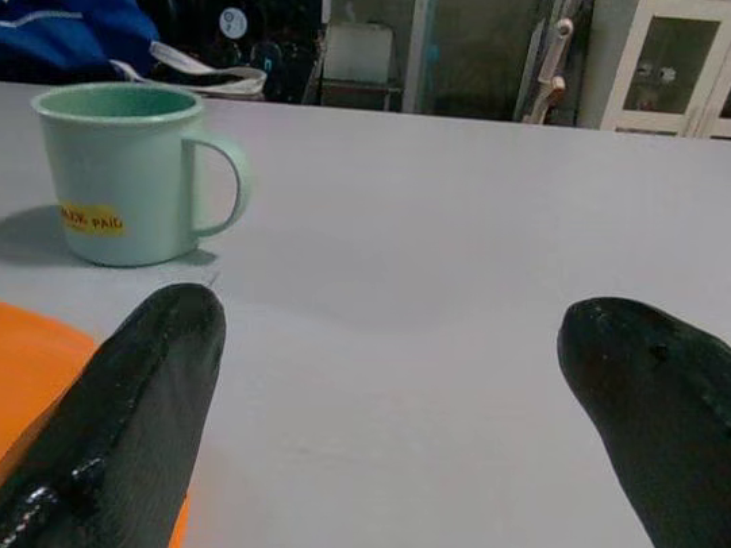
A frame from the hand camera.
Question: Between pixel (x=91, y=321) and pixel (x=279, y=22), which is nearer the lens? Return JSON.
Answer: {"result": "pixel (x=91, y=321)"}

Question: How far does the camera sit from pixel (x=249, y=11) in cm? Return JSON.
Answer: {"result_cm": 90.9}

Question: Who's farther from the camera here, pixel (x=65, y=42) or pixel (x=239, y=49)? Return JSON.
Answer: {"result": "pixel (x=239, y=49)"}

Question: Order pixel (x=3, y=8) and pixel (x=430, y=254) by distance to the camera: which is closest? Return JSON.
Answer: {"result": "pixel (x=430, y=254)"}

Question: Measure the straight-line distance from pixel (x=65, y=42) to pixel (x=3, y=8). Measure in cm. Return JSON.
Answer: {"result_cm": 6.9}

